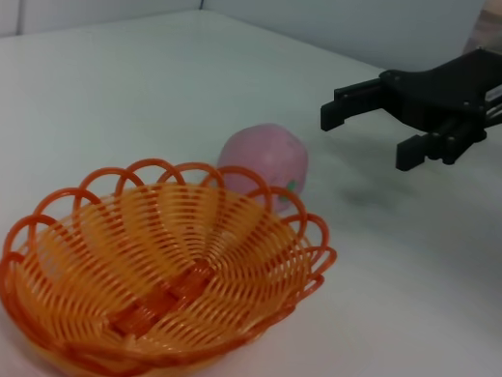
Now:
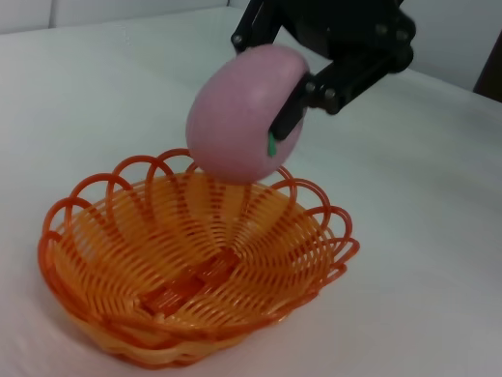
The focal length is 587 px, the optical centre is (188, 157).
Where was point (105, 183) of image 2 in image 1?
[72, 197]
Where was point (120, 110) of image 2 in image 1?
[90, 119]
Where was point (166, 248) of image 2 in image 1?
[138, 263]
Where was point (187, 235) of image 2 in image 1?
[160, 248]
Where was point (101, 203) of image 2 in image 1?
[68, 219]
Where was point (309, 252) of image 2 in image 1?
[285, 262]
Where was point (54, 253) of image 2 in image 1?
[16, 276]
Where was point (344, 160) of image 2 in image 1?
[320, 164]
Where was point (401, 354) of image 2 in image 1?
[382, 365]
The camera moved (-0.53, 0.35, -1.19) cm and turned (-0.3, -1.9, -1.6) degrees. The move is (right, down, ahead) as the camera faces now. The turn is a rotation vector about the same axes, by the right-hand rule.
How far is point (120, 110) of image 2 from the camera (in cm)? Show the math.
Match in image 1: (90, 119)
Lens distortion: small
Corrected for the turn = (90, 119) rotated by (0.3, 1.9, 1.6) degrees = (111, 114)
Parallax in x = 111 - 120 = -9 px, too small to triangulate
Depth ≈ 47.1 cm
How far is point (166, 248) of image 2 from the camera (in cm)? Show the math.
Match in image 1: (138, 263)
Lens distortion: small
Corrected for the turn = (138, 263) rotated by (0.3, 1.9, 1.6) degrees = (155, 258)
Parallax in x = 155 - 166 = -11 px
Pixels from centre = 155 - 188 = -33 px
Depth = (focal length · move right - pixels from centre · move ahead) / parallax = (587 · (-0.53) - (-33) · (-1.19)) / (-11) = (-311.11 - 39.27) / (-11) = -350.38 / (-11) = 31.9 cm
